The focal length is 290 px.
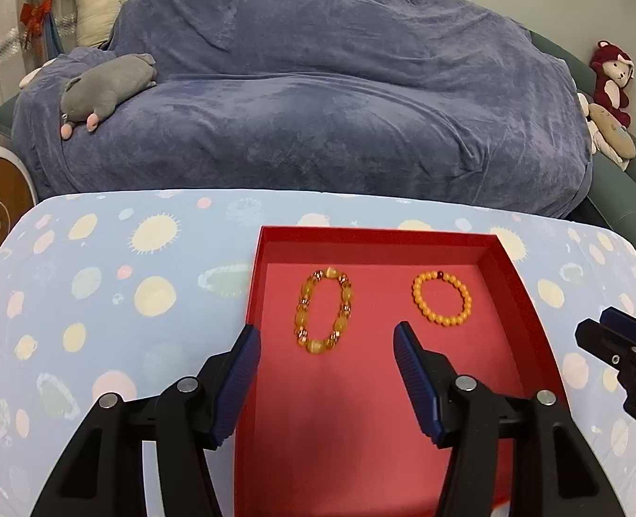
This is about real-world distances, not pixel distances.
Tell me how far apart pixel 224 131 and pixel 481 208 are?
632 mm

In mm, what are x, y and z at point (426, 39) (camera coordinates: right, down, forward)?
(427, -870, 846)

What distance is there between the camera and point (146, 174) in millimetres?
709

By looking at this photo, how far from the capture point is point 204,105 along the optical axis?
707 mm

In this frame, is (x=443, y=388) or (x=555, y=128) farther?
(x=555, y=128)

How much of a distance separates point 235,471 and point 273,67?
114.5 cm

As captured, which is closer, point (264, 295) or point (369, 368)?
point (369, 368)

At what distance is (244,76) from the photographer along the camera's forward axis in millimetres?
908

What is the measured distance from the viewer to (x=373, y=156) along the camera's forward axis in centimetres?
72.9

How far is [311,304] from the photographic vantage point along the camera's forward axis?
0.256 metres

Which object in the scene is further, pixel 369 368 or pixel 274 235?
pixel 274 235

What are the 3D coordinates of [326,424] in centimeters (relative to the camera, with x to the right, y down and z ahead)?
(0.6, 12.1, 18.7)

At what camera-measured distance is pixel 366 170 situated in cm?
75.6

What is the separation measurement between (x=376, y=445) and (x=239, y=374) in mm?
146

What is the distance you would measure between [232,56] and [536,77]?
50.87 inches

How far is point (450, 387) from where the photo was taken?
0.240 feet

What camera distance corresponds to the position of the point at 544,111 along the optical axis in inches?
30.82

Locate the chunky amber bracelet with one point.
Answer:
[323,310]

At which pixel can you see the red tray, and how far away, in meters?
[506,283], 0.242 meters

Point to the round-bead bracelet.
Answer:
(441, 298)
